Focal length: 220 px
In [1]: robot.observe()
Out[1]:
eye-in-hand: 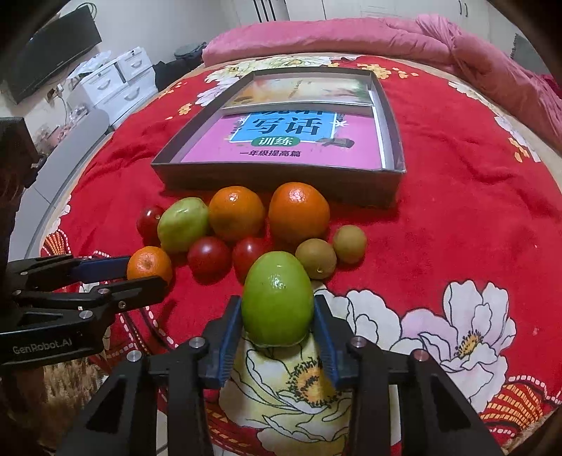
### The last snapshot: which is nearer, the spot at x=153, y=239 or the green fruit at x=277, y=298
the green fruit at x=277, y=298

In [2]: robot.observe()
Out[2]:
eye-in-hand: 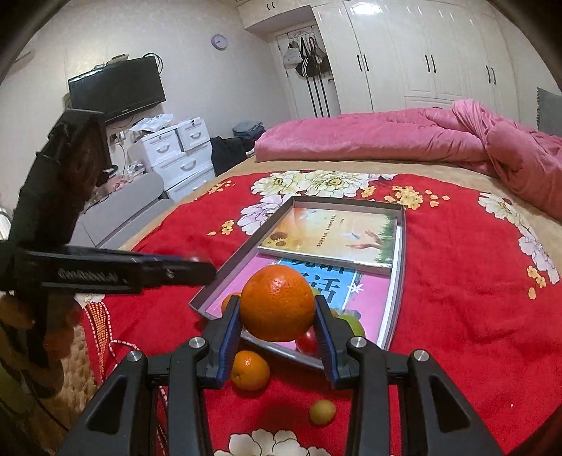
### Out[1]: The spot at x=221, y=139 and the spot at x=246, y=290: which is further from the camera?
the spot at x=221, y=139

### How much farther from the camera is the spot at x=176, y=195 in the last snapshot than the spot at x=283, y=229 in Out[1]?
1202mm

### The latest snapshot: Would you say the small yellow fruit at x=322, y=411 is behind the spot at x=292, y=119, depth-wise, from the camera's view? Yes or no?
no

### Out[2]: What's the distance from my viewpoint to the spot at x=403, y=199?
375mm

